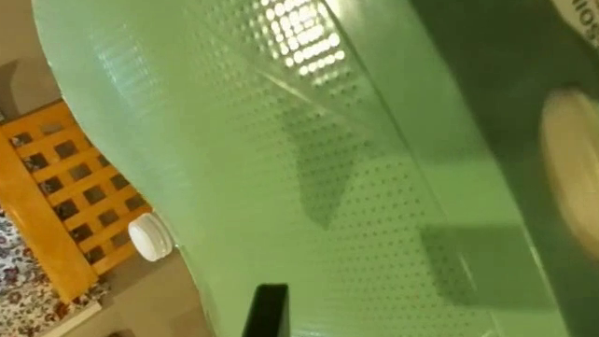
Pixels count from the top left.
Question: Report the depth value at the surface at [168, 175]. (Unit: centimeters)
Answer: 24.8 centimeters.

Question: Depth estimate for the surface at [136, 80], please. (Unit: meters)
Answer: 0.229 meters.

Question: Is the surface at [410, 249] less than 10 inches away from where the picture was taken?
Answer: Yes.

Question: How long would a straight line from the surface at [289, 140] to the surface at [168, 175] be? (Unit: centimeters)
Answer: 8.1 centimeters.

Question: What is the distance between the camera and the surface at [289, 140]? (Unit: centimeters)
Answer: 18.2 centimeters.

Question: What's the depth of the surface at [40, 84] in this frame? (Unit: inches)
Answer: 70.0 inches.

